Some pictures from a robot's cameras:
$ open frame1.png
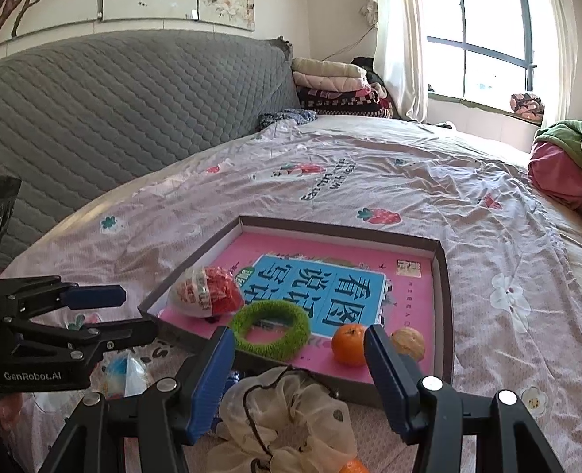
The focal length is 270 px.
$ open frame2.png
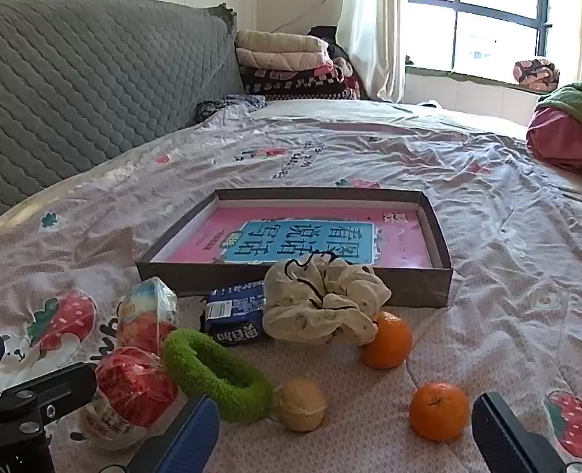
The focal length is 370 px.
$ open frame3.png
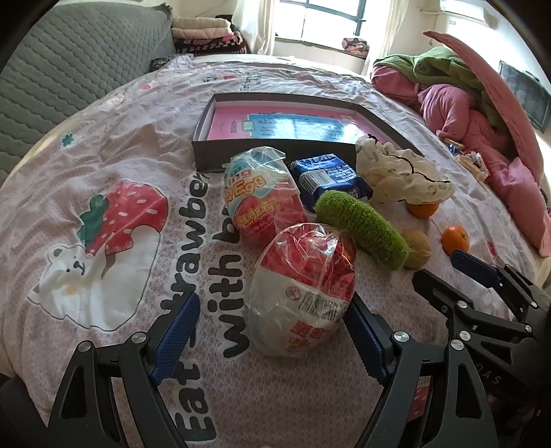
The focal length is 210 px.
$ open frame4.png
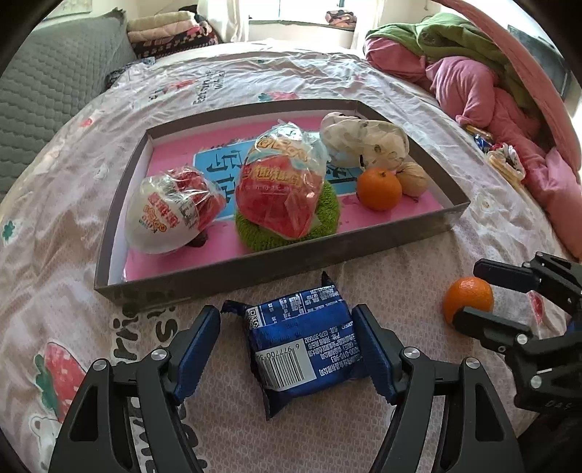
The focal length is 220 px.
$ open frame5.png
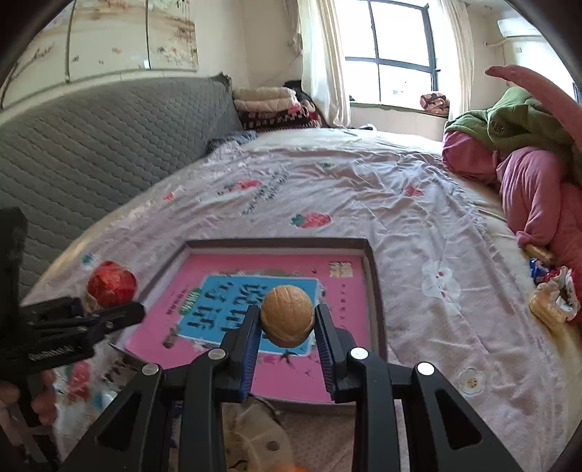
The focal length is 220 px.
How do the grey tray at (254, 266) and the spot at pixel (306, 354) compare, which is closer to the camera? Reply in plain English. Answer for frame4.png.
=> The spot at pixel (306, 354) is nearer the lens.
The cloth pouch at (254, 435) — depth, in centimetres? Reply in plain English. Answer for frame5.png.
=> About 10.9cm from the camera.
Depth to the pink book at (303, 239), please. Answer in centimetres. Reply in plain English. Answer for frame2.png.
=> Maybe 43.1cm.
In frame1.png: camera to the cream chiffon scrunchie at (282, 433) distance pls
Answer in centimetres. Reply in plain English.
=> The cream chiffon scrunchie at (282, 433) sits about 13.3cm away.
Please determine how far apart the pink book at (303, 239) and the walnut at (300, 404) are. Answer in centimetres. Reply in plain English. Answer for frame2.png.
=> Looks like 25.2cm.
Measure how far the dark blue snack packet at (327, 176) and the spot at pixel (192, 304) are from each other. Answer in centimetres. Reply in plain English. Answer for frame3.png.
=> It comes to 14.8cm.
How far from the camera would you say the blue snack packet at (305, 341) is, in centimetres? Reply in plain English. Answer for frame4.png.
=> Around 10.1cm.
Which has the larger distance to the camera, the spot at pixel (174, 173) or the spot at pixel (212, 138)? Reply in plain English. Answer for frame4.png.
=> The spot at pixel (212, 138) lies farther out.
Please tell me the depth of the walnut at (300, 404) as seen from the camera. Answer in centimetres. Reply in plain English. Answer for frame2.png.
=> Close to 19.7cm.
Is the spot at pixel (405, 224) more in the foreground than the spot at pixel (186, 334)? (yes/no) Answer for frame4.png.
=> No
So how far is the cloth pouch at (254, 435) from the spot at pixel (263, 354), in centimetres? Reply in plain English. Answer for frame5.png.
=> Somewhere around 10.5cm.
